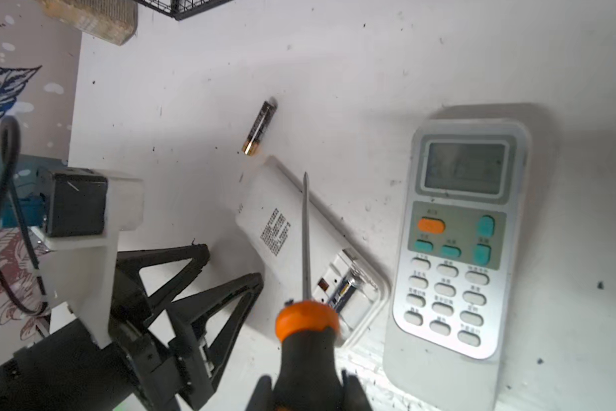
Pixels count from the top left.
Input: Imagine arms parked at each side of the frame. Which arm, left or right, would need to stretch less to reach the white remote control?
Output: Right.
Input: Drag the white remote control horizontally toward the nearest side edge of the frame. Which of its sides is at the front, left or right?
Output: Right.
